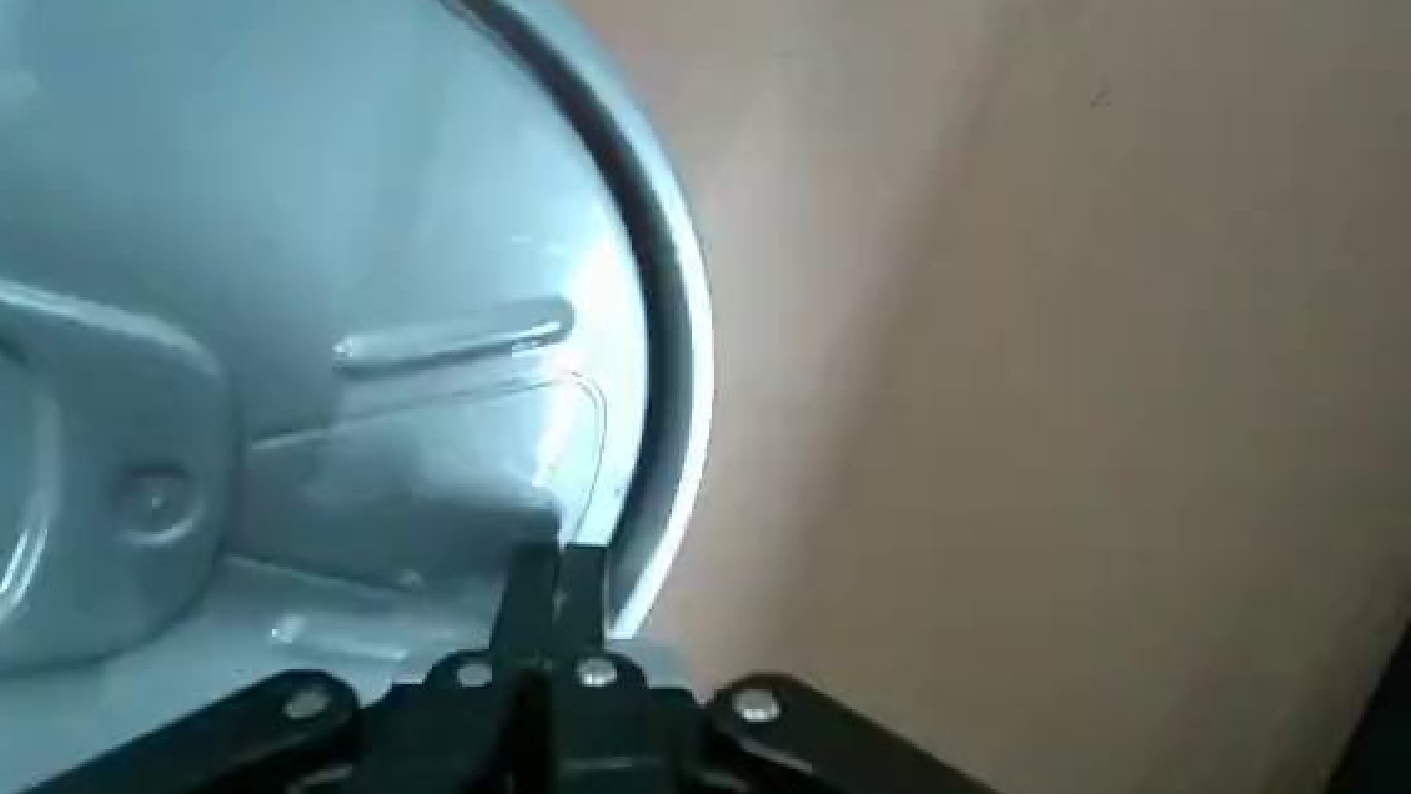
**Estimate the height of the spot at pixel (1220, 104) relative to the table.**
Its height is 0 mm.

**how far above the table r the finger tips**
The tips are 211 mm up.

